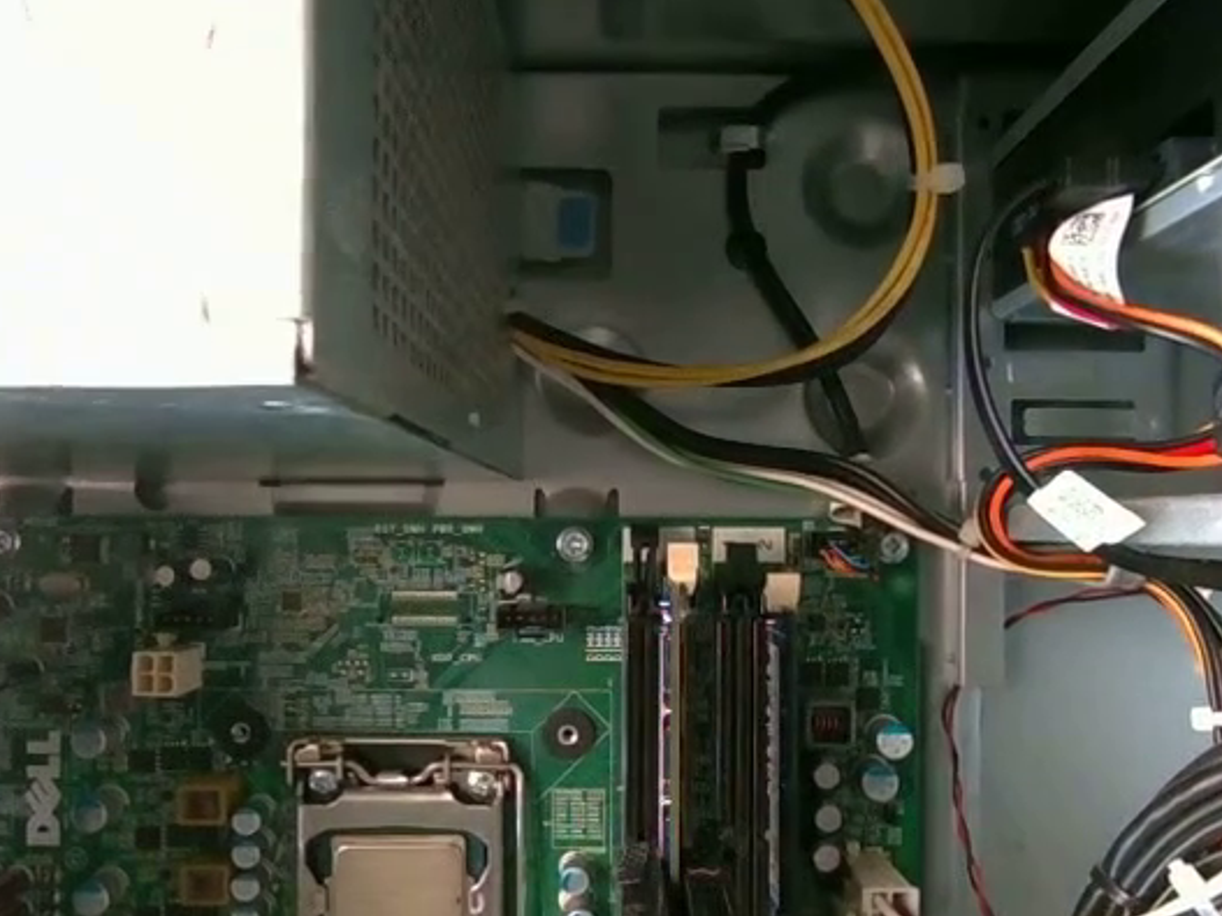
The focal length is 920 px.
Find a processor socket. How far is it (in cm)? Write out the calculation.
Position in the image: (402, 907)
Endpoints: (300, 873), (525, 861)
Size in pixels = √((525 − 300)² + (873 − 861)²) = 225 px
Actual size ≈ 5.0 cm
Depth = focal length × actual size ÷ size in pixels = 920 × 5.0 ÷ 225 = 20.4 cm
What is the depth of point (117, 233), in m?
0.068
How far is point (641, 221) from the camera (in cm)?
22.0
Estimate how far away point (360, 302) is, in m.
0.083
